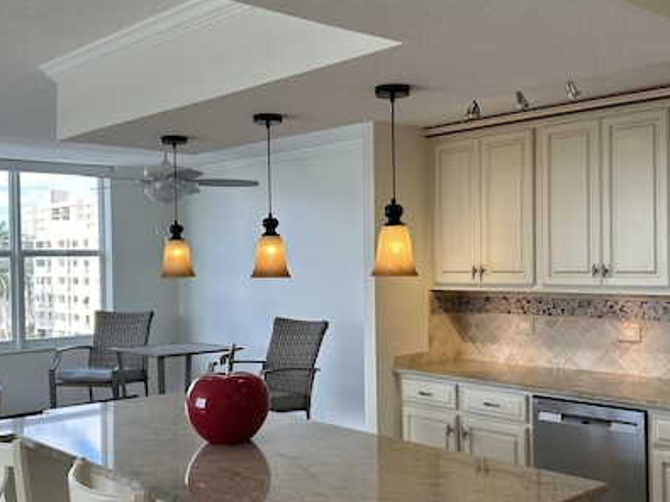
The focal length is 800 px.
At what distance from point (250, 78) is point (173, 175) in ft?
6.31

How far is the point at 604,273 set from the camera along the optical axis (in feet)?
13.1

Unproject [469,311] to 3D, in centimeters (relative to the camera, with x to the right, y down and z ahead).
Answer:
(83, 37, 495)

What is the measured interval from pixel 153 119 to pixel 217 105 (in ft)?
1.35

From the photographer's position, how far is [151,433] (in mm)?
2983

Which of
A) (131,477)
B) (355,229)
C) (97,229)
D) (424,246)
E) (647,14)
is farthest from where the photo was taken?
(97,229)

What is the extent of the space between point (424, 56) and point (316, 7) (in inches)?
22.7

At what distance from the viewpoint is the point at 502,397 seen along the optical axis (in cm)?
410

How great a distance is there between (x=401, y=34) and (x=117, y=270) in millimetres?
6156

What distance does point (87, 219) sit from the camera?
7.74m

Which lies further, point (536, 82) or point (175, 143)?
point (175, 143)

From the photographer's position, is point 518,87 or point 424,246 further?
point 424,246

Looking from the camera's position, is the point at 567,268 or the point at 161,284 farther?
the point at 161,284

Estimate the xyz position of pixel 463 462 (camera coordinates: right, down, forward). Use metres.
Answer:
(0.40, 0.66, 2.51)

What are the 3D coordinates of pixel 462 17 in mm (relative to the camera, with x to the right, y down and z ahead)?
(318, -584, 2018)

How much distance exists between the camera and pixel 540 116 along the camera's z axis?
14.0 feet

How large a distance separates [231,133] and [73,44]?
0.78m

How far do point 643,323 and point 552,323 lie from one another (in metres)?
0.53

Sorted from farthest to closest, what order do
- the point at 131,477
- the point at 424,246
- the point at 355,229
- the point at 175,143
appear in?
the point at 355,229 → the point at 424,246 → the point at 175,143 → the point at 131,477

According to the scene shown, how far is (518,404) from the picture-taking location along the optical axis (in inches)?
159

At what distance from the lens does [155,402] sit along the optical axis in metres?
3.62

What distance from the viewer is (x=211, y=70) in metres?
2.96

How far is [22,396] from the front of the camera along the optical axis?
7087 mm
